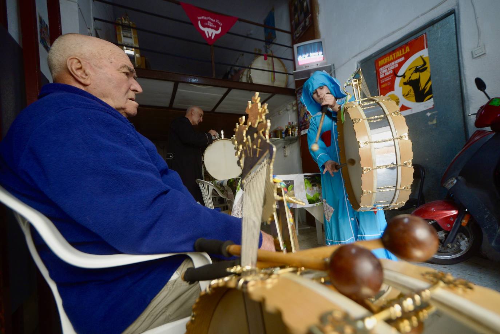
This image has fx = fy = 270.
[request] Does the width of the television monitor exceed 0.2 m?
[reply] yes
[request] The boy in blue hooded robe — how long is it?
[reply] 1.31 m
